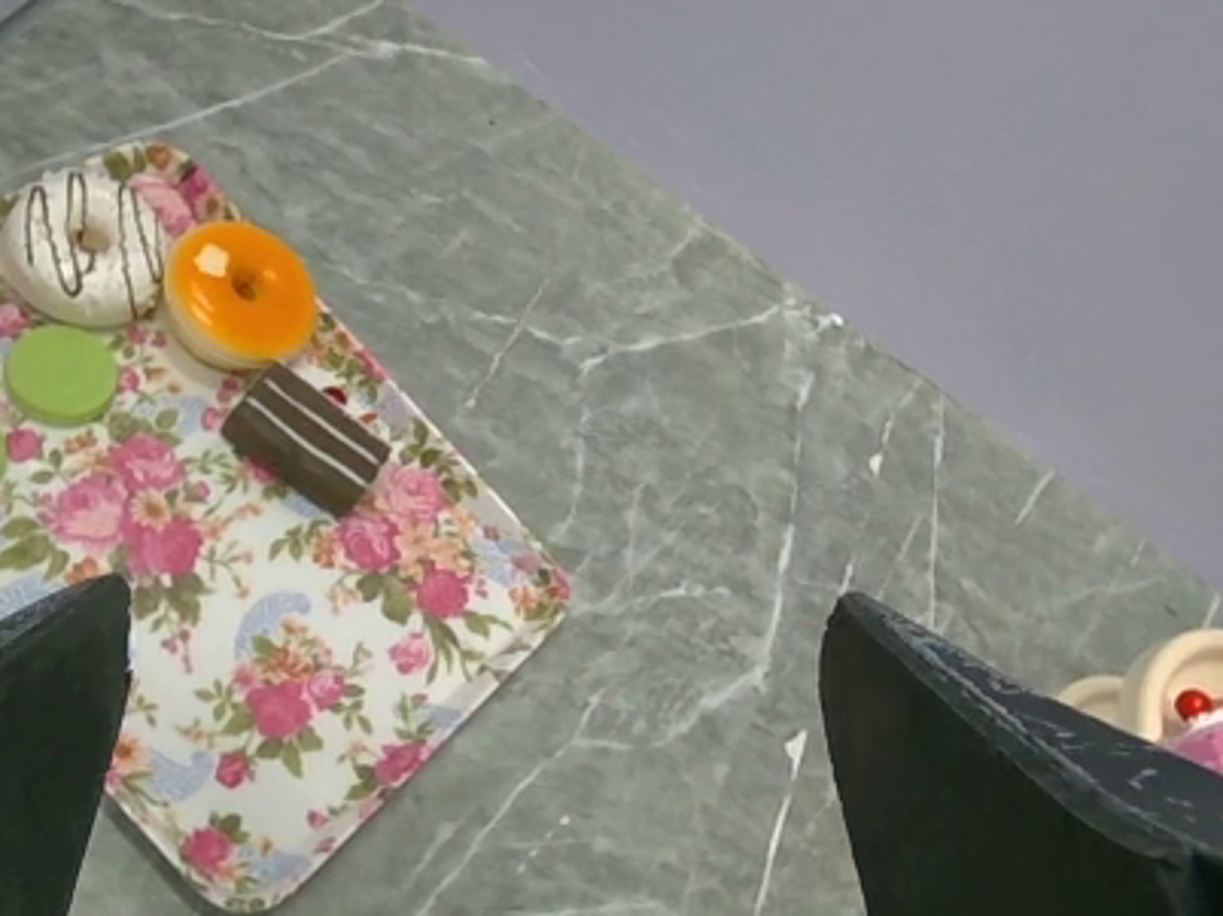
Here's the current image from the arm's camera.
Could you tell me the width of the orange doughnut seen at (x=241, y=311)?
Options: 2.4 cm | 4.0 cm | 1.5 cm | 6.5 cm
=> 6.5 cm
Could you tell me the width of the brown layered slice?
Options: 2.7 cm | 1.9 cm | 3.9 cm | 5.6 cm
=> 3.9 cm
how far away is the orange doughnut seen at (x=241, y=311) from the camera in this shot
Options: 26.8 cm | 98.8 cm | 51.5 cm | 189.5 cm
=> 51.5 cm
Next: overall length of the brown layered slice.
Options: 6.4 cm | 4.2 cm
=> 6.4 cm
